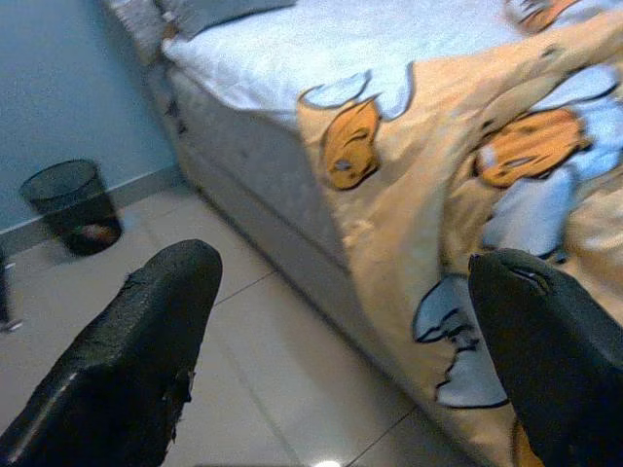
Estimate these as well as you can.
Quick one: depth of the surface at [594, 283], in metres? 0.363
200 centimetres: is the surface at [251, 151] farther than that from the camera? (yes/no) no
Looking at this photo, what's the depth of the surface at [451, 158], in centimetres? 45.7
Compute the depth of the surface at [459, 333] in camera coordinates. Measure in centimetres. 52.8
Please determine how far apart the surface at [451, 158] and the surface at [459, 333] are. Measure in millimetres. 233
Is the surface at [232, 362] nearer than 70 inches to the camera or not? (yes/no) yes
